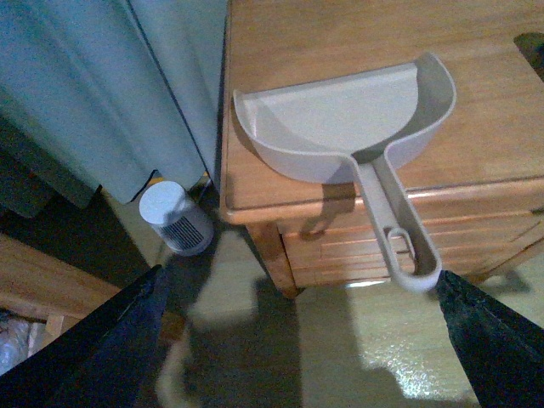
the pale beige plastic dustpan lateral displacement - 3.2 inches right
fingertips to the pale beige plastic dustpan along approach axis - 11.4 inches
